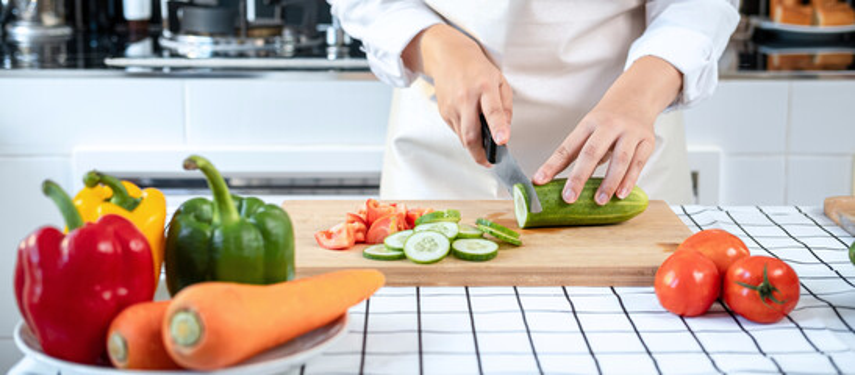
Does a 3 inches opening suffice to grasp the green bell pepper at pixel (227, 238) across its width? No.
Guess the length of the sliced cucumber pile at pixel (443, 239). No need to be exact. Say it as you would aloud. Five inches.
The red bell pepper at pixel (80, 280): how wide? No need to be exact. Say it as you would aloud. Four inches.
Estimate the distance between the camera and the carrot at pixel (257, 314). No need to be exact. Say it as you would aloud. Forty-two inches.
Judging from the image, how far is the sliced cucumber pile at pixel (443, 239) from the cucumber at pixel (577, 208)? No need to be exact. Say it as you would aloud. Seven inches.
The cucumber at pixel (577, 208), length end to end? No need to be exact. Say it as you would aloud. Five inches.
